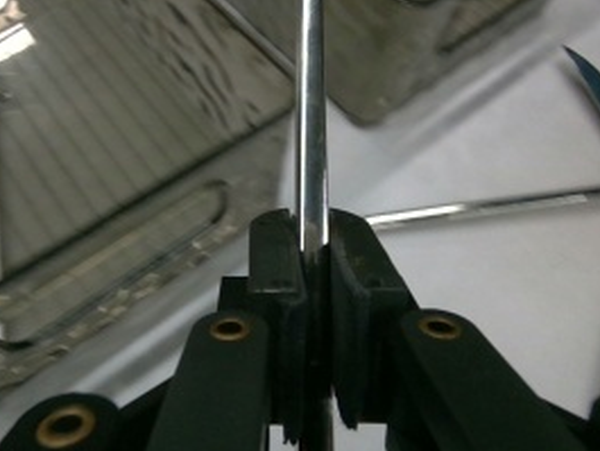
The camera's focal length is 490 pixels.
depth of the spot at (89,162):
22 cm
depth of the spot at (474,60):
27 cm
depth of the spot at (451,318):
7 cm
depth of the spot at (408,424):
7 cm
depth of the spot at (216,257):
21 cm
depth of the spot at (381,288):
8 cm
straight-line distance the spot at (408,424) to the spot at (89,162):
19 cm
